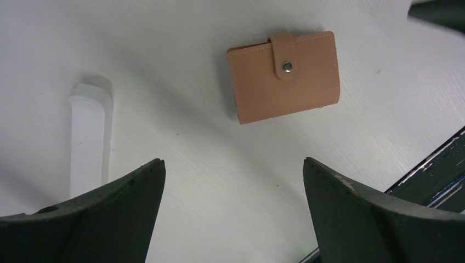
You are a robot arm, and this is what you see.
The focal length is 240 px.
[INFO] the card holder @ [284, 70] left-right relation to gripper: right
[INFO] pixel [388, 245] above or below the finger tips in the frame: below
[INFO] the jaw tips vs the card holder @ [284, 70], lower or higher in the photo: lower
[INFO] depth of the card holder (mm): 218
